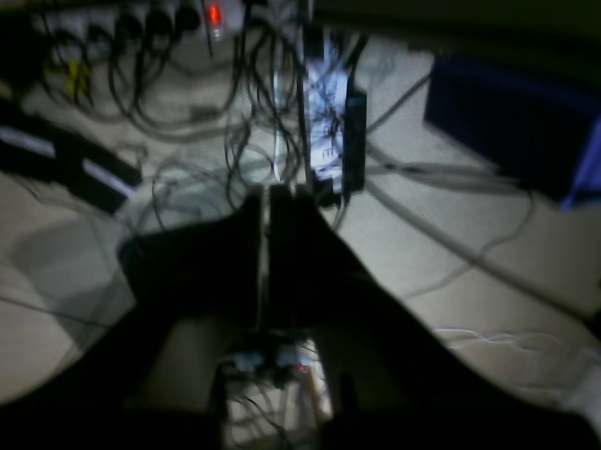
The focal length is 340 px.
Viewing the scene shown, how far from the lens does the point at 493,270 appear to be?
30.9 cm

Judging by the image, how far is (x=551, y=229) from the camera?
11.60 inches

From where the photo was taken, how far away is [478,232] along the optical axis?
0.288 m

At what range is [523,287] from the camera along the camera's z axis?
324 mm
